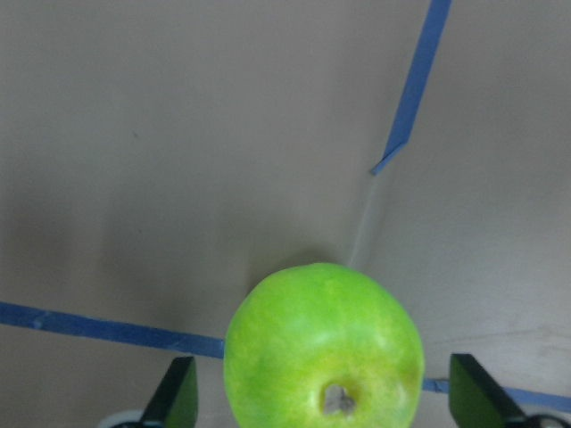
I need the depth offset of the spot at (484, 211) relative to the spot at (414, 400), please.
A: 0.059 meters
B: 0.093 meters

A

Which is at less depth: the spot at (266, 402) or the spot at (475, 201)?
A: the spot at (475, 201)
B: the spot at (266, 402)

B

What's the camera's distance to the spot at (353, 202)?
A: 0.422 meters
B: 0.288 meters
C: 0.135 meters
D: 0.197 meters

D

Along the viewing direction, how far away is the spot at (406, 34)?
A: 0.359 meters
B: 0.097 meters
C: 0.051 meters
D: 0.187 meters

D

